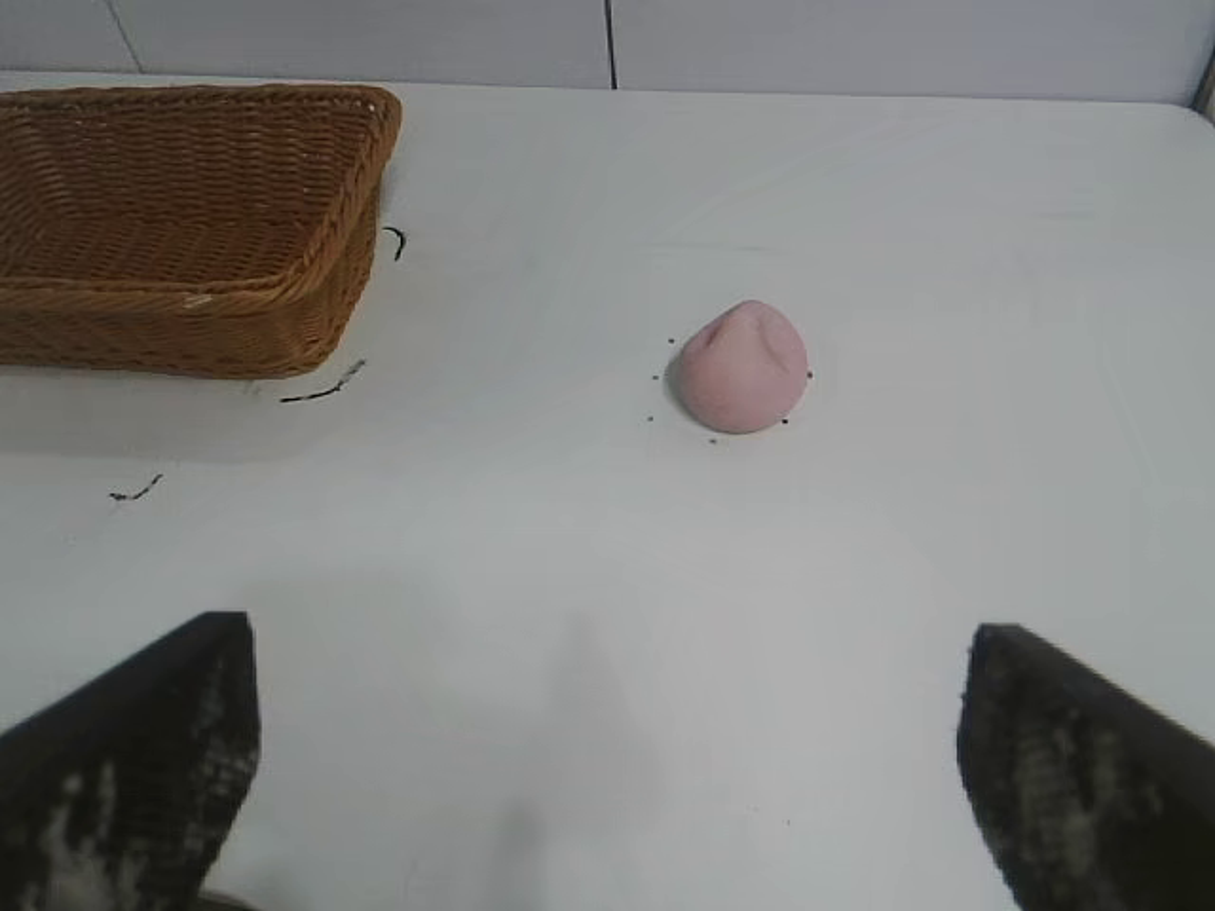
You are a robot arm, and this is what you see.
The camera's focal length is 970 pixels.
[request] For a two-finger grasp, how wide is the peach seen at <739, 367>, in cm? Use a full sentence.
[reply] To fit around the peach seen at <739, 367>, the fingers should spread 6.6 centimetres.
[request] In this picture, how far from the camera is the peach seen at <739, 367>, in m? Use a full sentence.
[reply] The peach seen at <739, 367> lies at roughly 0.454 metres from the camera.
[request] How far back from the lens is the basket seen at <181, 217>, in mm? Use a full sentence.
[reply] The camera sees the basket seen at <181, 217> at a depth of 613 millimetres.
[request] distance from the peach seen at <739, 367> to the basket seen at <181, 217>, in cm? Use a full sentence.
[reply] The vector from the peach seen at <739, 367> to the basket seen at <181, 217> has a length of 38.0 centimetres.
